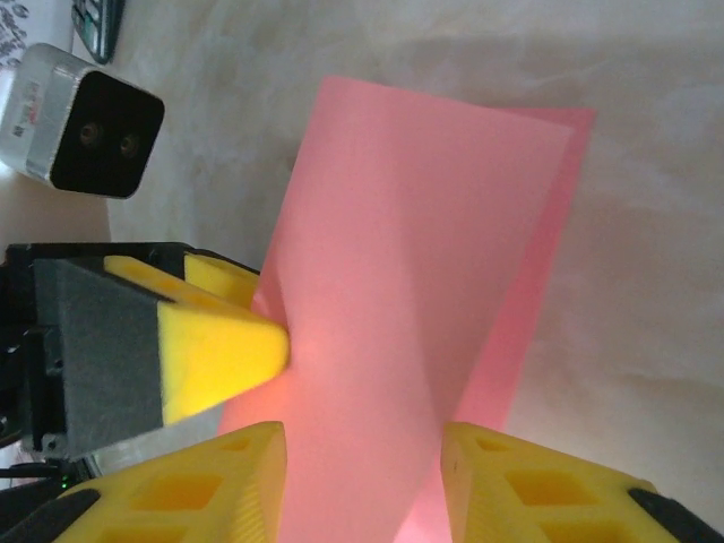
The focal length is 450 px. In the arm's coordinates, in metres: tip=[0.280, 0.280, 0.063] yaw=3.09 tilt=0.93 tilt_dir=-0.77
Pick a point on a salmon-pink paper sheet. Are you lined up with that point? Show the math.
Salmon-pink paper sheet: at (425, 206)
Where the gripper would land if lowered straight down: (483, 410)
Offset right in the picture ~ -0.004 m
Offset up in the picture ~ 0.057 m
Picture right, in the arm's axes = (cos(yaw), sin(yaw)) = (cos(3.09), sin(3.09)) = (-0.999, 0.052)
Picture up, in the arm's axes = (-sin(yaw), cos(yaw)) = (-0.052, -0.999)
Move = offset right * picture right + offset up * picture up = -0.004 * (-0.999, 0.052) + 0.057 * (-0.052, -0.999) = (0.001, -0.057) m
Goal = tip + move = (0.280, 0.280) + (0.001, -0.057) = (0.281, 0.223) m
Distance to move = sqrt(0.001**2 + (-0.057)**2) = 0.057 m
Lined up (within 0.02 m)? 0.057 >= 0.02, so no
